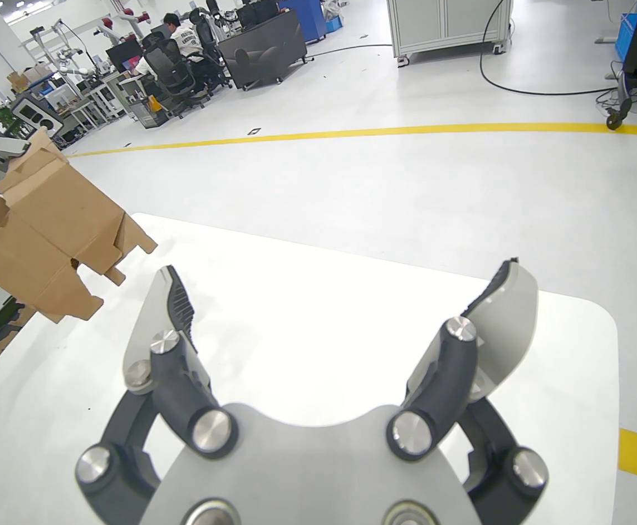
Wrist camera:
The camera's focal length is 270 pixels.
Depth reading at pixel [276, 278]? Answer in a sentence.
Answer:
Its depth is about 43.1 cm.
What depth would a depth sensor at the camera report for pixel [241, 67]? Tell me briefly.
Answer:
270.3 cm, roughly.
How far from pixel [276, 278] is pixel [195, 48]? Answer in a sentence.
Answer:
That's roughly 366.7 cm.
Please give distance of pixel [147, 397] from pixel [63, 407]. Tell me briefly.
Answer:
Approximately 53.5 cm.
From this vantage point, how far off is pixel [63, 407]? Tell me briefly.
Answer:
Maybe 41.0 cm.
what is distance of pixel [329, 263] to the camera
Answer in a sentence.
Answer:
That's 41.0 cm.
